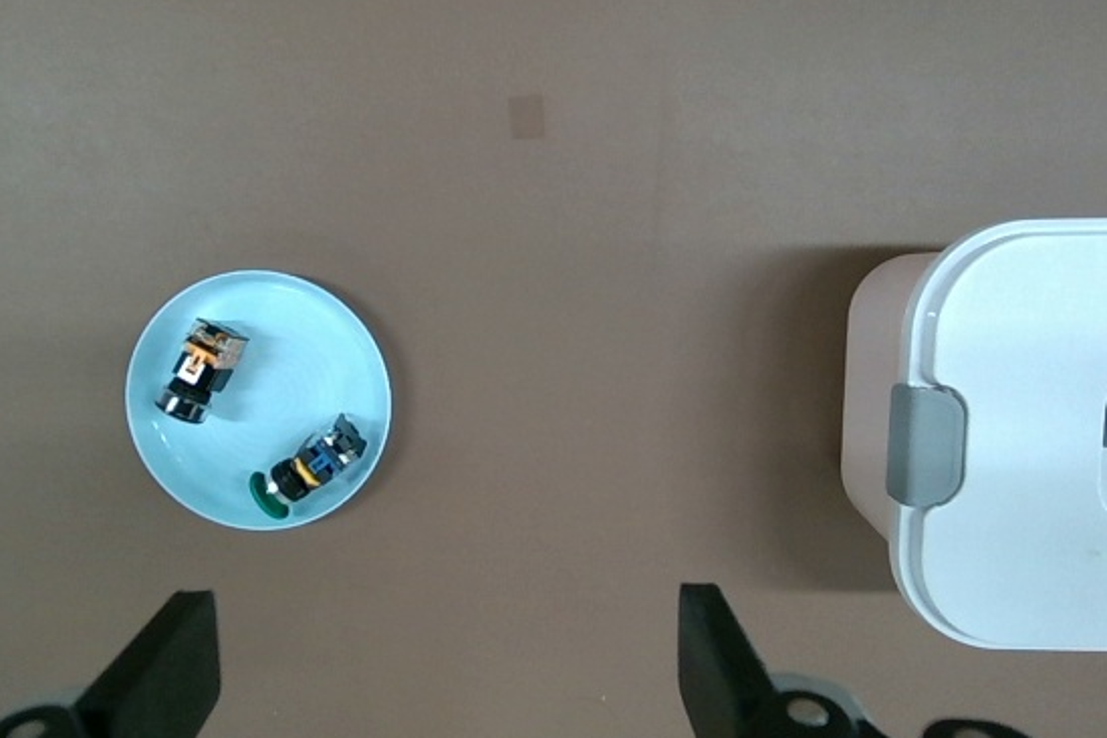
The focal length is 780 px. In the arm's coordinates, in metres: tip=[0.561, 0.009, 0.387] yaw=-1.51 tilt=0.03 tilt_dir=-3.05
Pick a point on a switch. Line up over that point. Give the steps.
Switch: at (206, 367)
Where the gripper would land: (487, 333)
Offset right in the picture ≈ -0.188 m
Offset up in the picture ≈ -0.014 m
Picture right, in the arm's axes = (cos(yaw), sin(yaw)) = (cos(-1.51), sin(-1.51)) = (0.061, -0.998)
Picture up, in the arm's axes = (-sin(yaw), cos(yaw)) = (0.998, 0.061)
Move = offset right × picture right + offset up × picture up = -0.188 × (0.061, -0.998) + (-0.014) × (0.998, 0.061) = (-0.025, 0.187) m
Goal = tip + move = (0.561, 0.009) + (-0.025, 0.187) = (0.536, 0.196) m
Length of the move = √((-0.025)² + 0.187²) = 0.189 m
Already lined up (within 0.02 m)? 0.189 ≥ 0.02, so no
